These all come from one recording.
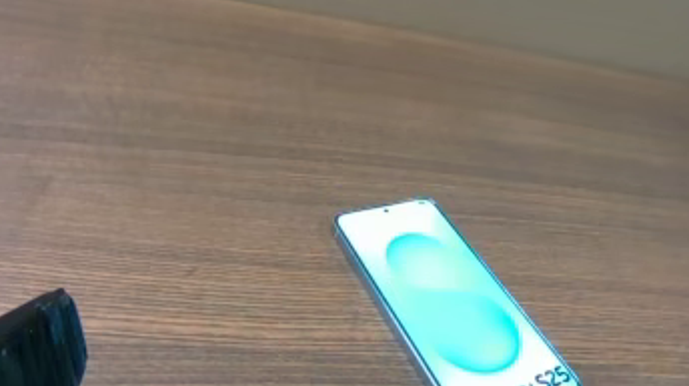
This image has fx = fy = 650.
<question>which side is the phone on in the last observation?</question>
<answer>Right.</answer>
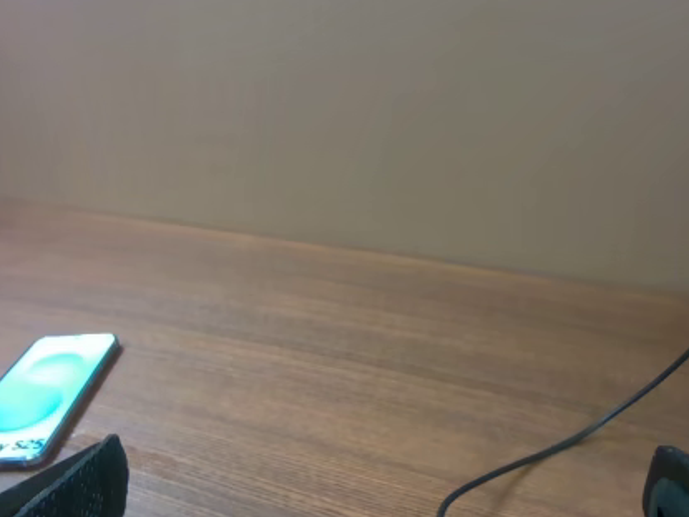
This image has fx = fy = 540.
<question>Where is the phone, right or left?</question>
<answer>Left.</answer>
